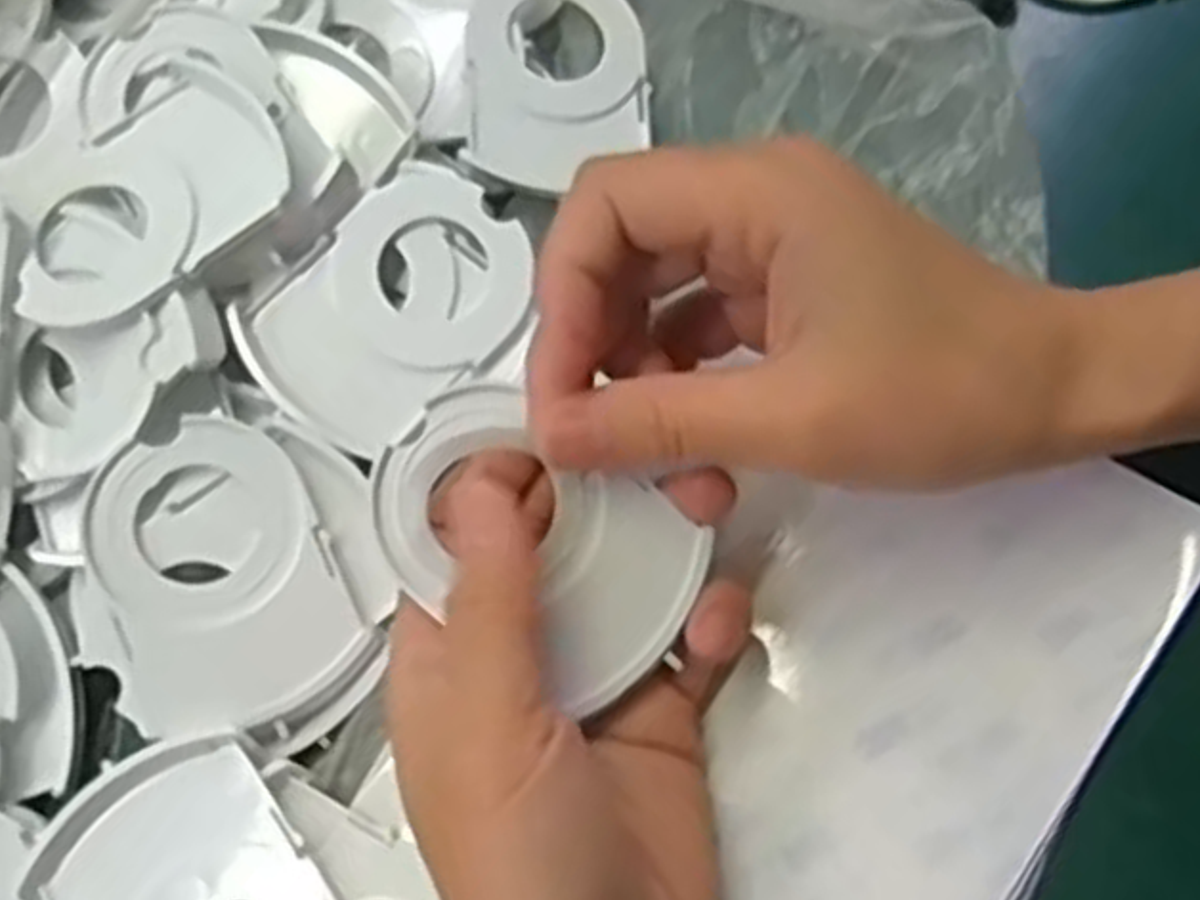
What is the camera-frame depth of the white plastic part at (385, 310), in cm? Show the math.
Edges: (304, 424), (515, 220)
Real size across the view ≈ 7.9 cm
Size in the image = √((515 − 304)² + (424 − 220)²) = 293 px
Focal length ≈ 1290 px
Distance = focal length × real size ÷ size in the image = 1290 × 7.9 ÷ 293 = 34.8 cm
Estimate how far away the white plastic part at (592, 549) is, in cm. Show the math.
Edges: (392, 445), (670, 650)
Real size across the view ≈ 7.6 cm
Size in the image = √((670 − 392)² + (650 − 445)²) = 345 px
Distance = focal length × real size ÷ size in the image = 1290 × 7.6 ÷ 345 = 28.4 cm
